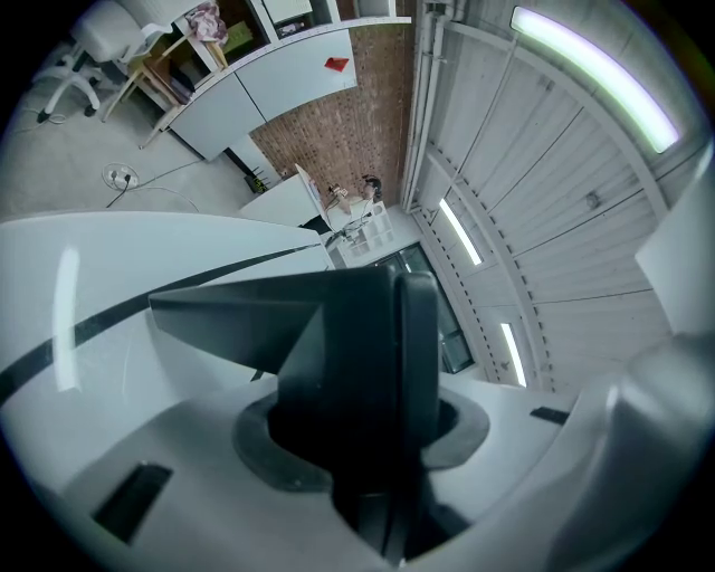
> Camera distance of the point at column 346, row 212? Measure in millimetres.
2056 millimetres
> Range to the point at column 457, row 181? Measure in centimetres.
223.6 centimetres
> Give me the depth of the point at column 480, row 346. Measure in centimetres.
361.9 centimetres
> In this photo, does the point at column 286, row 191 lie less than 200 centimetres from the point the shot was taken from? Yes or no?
Yes
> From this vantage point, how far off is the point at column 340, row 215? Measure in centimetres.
207.6 centimetres
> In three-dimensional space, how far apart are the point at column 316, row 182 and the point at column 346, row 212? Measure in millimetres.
1199 millimetres
